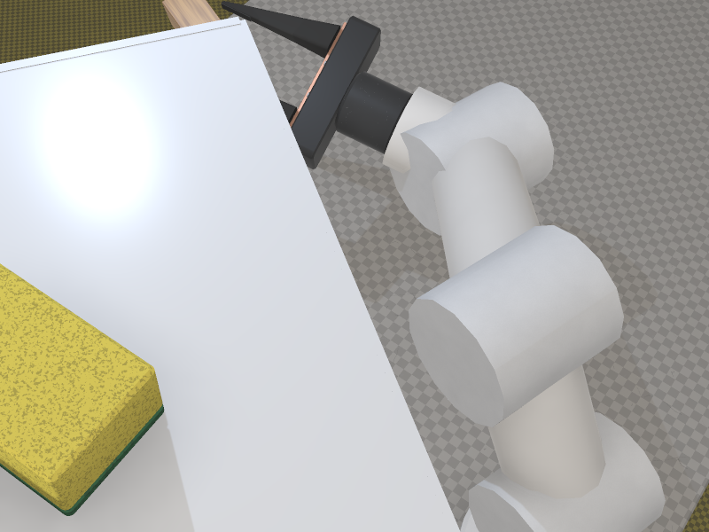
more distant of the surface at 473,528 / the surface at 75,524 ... the surface at 473,528
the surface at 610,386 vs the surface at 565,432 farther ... the surface at 610,386
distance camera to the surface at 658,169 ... 45.9 in
